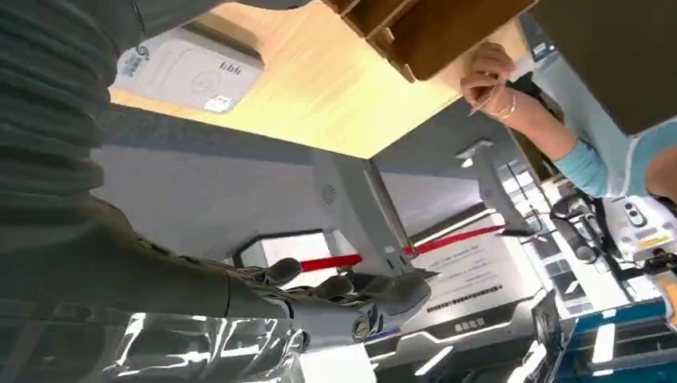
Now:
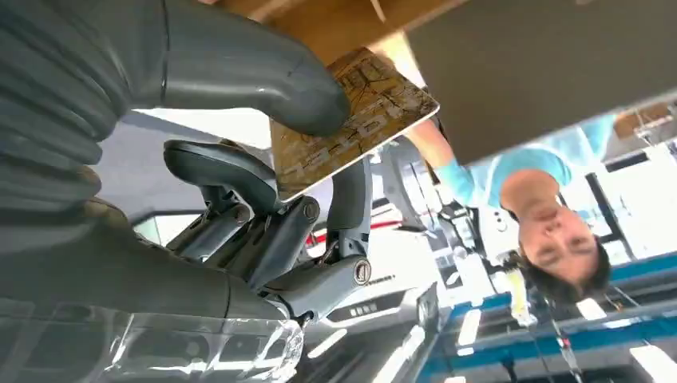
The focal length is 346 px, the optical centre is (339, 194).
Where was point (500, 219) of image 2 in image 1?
[635, 212]
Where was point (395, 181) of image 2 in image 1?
[493, 183]
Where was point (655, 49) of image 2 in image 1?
out of view
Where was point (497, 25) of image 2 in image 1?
out of view
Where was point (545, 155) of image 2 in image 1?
out of view
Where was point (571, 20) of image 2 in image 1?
out of view
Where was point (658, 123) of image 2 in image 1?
out of view
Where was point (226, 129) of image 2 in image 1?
[336, 143]
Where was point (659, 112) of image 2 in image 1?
out of view
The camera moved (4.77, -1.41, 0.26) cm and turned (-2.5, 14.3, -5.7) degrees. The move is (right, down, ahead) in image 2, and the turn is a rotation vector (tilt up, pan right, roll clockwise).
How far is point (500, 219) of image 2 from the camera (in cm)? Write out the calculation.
In image 1: (635, 212)
Lens distortion: small
Corrected for the turn = (635, 212) rotated by (2.5, -14.3, 5.7) degrees = (507, 216)
Disparity in x = 507 − 500 = 7 px, too small to triangulate
Depth by eye ≈ 201.5 cm
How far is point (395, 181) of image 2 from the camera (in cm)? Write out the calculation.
In image 1: (493, 183)
Lens distortion: small
Corrected for the turn = (493, 183) rotated by (2.5, -14.3, 5.7) degrees = (399, 179)
Disparity in x = 399 − 395 = 4 px, too small to triangulate
Depth by eye ≈ 360.5 cm
